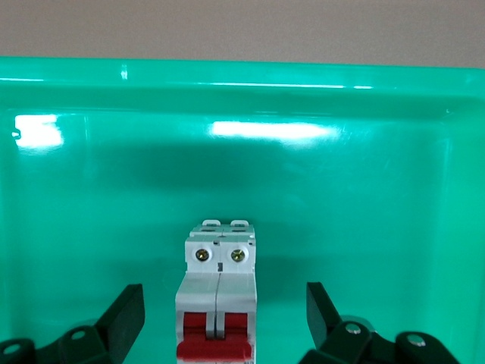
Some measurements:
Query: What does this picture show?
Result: A white two-pole circuit breaker with a red switch sits in a shiny green tray, with two black gripper fingers on either side of it.
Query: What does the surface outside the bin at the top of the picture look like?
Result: It is a plain greyish-beige surface with a fine, speckled texture.
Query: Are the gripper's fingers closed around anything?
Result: No, the fingers are apart and not gripping anything.
